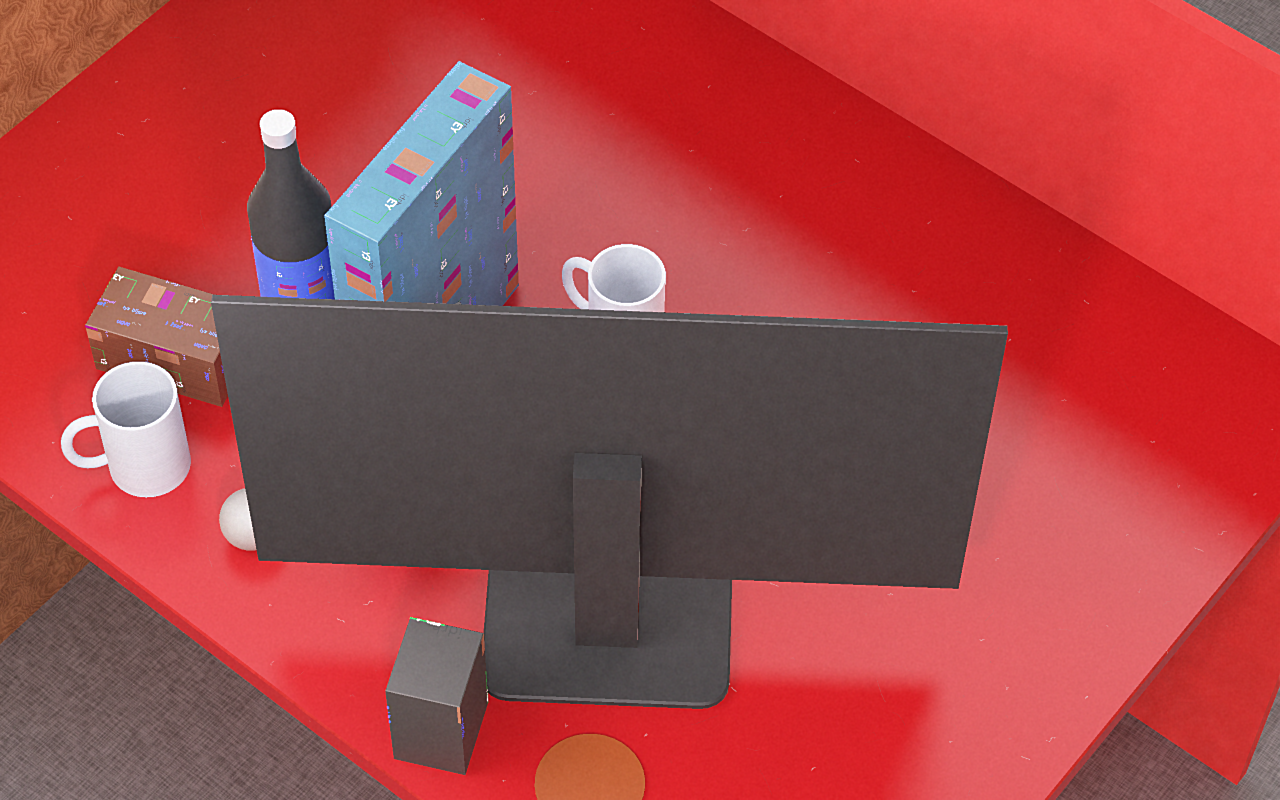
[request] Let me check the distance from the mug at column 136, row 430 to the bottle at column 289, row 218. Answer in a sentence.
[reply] Between the mug at column 136, row 430 and the bottle at column 289, row 218, the distance is 0.23 m.
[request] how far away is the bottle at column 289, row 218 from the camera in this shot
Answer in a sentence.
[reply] The bottle at column 289, row 218 has a depth from the camera of 2.62 m.
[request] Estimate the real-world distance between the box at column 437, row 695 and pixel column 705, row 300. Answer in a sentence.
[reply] The box at column 437, row 695 and pixel column 705, row 300 sit about 0.57 m from each other.
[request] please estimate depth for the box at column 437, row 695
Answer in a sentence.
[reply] The depth at the box at column 437, row 695 is 2.43 m.
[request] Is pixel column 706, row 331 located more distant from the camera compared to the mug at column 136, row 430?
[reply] No.
